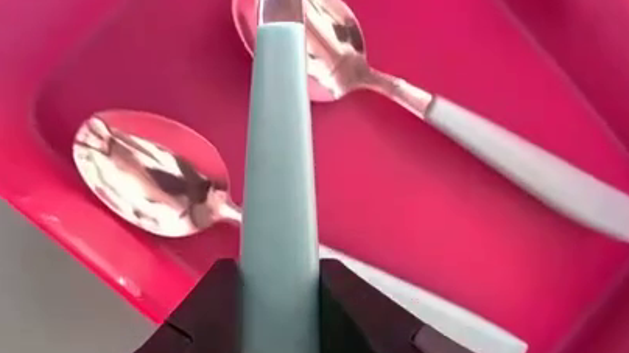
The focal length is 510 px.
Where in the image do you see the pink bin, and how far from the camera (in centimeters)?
[525,52], 23.5 centimeters

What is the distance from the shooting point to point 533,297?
0.23 metres

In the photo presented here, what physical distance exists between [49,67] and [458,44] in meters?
0.16

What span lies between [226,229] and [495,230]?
0.12m

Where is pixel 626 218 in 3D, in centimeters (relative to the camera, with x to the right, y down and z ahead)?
(13.4, 1.9, 24.0)

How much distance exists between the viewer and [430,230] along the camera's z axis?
0.720ft

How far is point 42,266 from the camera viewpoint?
171 millimetres

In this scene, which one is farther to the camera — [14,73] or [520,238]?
[520,238]

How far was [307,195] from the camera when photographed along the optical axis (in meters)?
0.10

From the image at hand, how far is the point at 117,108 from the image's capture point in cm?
18.1

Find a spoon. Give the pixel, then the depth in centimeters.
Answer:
(277, 159), 10.2 centimeters

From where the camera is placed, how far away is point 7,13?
0.13m

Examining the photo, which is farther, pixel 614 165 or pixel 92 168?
pixel 614 165

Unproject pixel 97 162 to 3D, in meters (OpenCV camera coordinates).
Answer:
(-0.070, -0.005, 0.157)

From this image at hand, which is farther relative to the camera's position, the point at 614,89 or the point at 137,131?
the point at 614,89

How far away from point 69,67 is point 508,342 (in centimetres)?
20.6

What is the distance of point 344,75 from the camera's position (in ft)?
0.65

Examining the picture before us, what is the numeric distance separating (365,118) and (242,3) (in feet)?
0.21

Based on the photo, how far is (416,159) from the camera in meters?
0.22
